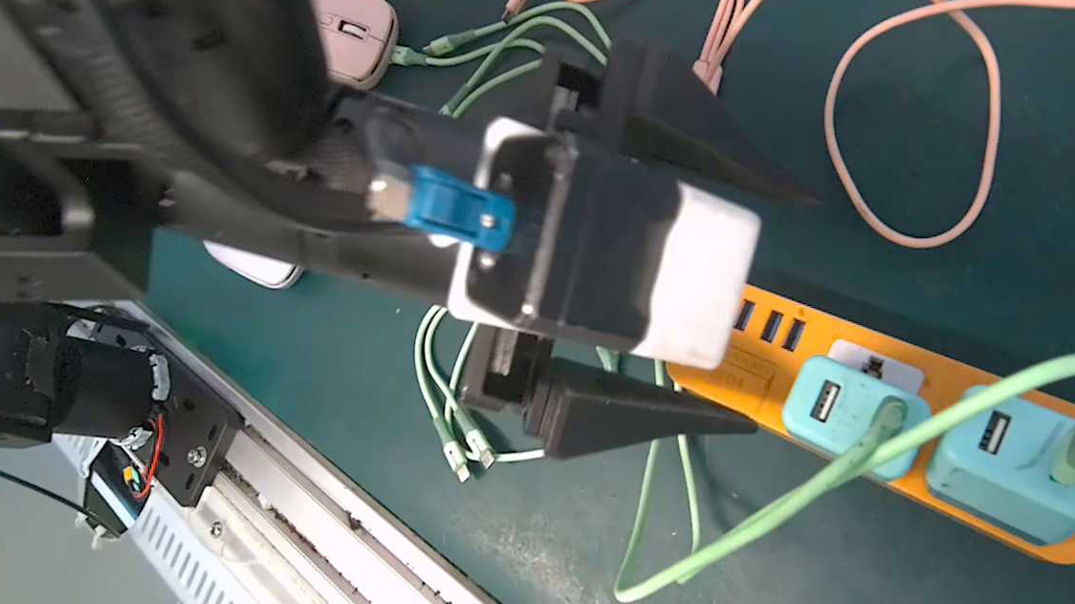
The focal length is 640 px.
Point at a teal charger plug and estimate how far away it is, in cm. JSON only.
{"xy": [993, 459], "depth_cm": 18.1}
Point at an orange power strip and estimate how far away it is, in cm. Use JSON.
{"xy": [789, 332], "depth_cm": 25.6}
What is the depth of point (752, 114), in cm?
32.3
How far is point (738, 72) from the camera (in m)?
0.33
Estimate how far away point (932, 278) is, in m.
0.27
